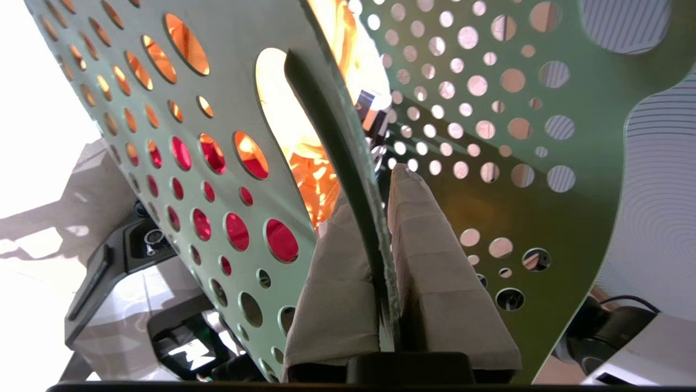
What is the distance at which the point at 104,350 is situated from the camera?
45.5 centimetres

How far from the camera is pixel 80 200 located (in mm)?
572

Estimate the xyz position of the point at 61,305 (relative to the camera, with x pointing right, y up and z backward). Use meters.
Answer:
(-0.544, -0.199, -0.666)

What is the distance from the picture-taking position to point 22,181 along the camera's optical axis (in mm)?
515

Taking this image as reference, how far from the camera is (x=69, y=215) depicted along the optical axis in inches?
22.74

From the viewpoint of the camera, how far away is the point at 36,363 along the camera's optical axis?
0.727 meters

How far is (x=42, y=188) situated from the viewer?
53.4 centimetres

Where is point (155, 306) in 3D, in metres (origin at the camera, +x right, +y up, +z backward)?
(-0.244, -0.135, -0.448)

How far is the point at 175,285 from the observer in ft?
1.458

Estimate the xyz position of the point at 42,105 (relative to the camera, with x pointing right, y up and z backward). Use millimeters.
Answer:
(-413, 130, -474)

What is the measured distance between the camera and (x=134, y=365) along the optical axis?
0.490 m

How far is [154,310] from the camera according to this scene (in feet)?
1.481
